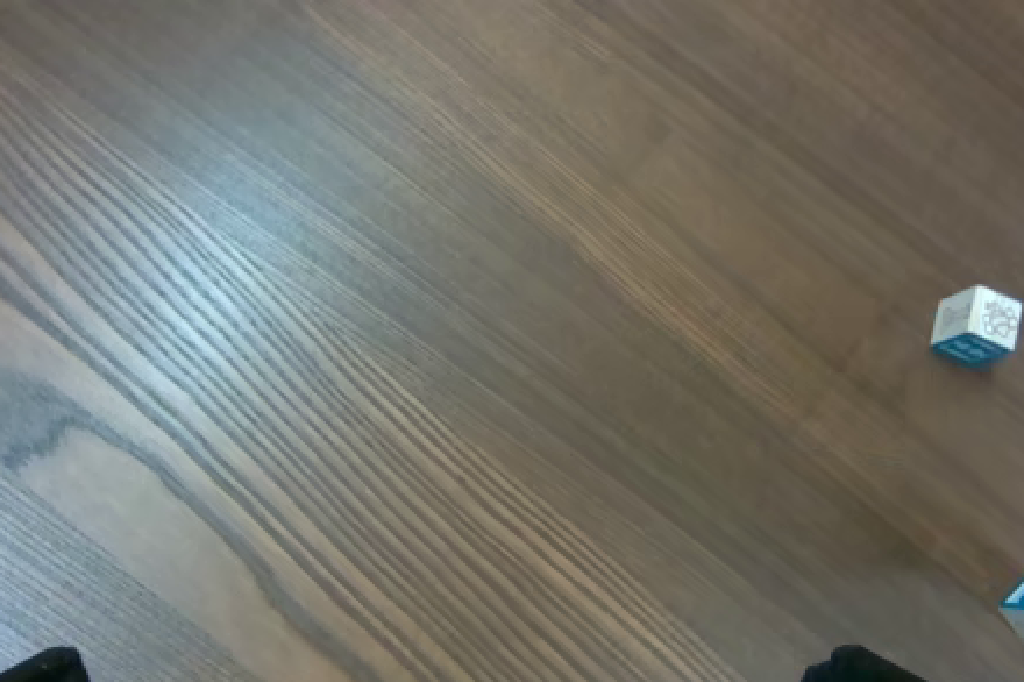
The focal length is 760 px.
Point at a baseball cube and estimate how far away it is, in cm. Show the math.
Pixel: (978, 317)
Opposite edges: (968, 363), (986, 286)
Apparent span = sqrt((986 - 968)**2 + (363 - 286)**2) = 79 px
Physical span ~ 4.5 cm
Depth = focal length * physical span / apparent span = 760 * 4.5 / 79 = 43.3 cm
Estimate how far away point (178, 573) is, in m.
0.354
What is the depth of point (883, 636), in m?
0.405
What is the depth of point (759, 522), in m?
0.405
